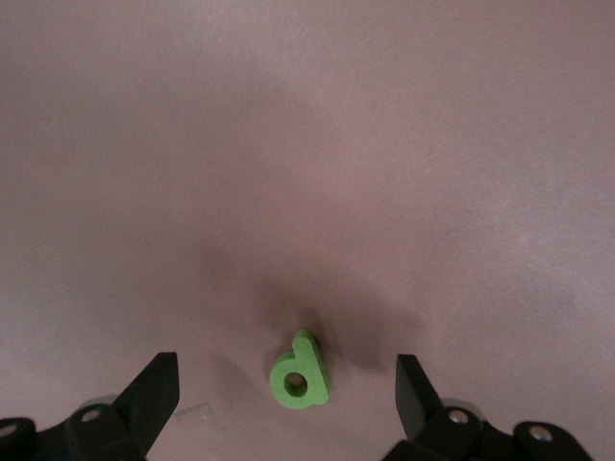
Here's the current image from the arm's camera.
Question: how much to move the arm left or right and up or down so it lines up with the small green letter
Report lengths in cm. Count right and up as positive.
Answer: [0.8, 0.8]

